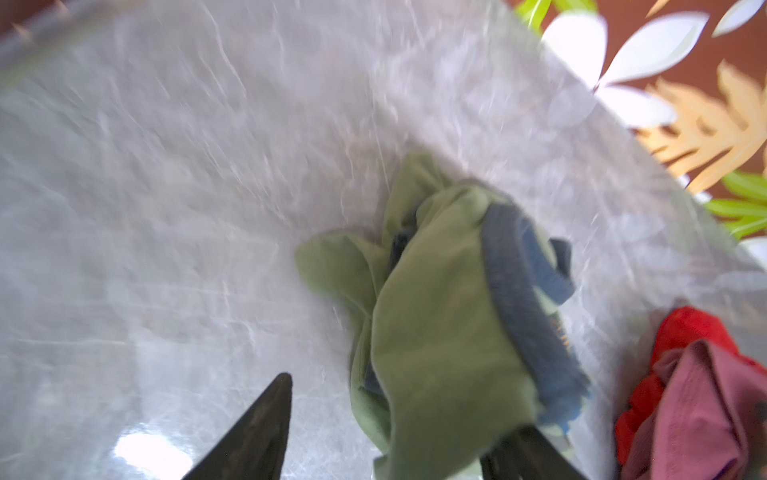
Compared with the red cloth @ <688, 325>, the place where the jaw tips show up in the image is lower.
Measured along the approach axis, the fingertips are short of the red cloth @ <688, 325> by 0.18 metres.
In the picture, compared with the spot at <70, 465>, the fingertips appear higher.
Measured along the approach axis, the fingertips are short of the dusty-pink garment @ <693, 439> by 0.06 metres.
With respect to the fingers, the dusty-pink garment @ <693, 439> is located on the right.
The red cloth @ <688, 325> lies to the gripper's right.
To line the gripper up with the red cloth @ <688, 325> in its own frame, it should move 0.38 metres to the right and 0.15 metres down.
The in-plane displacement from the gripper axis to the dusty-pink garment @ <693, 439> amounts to 0.26 metres to the right and 0.15 metres down.
